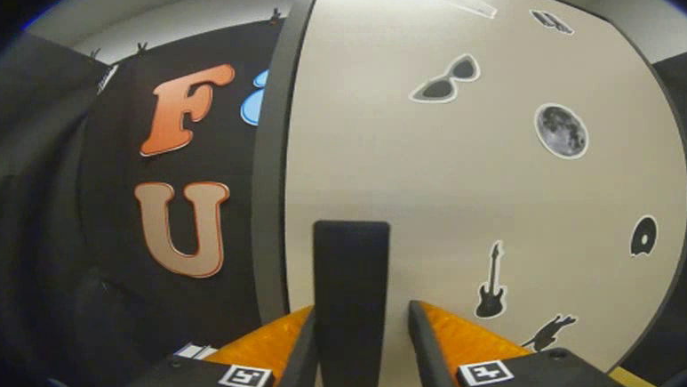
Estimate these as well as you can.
**How far is the dark upright bar located at x=351, y=308 located from the guitar located at x=490, y=282?
[A] 16.0 cm
[B] 7.9 cm**
B

**Any idea how far the cabinet door located at x=483, y=179 is from point x=236, y=111?
[A] 19.0 cm
[B] 37.2 cm
[C] 72.6 cm**
C

**Relative to the camera, is the dark upright bar located at x=351, y=308 nearer than point x=405, y=214?
[A] No
[B] Yes**
B

**How much is the distance from point x=317, y=20 to point x=395, y=10?
[A] 2.4 cm
[B] 16.9 cm
[C] 8.8 cm
[D] 4.6 cm**
D

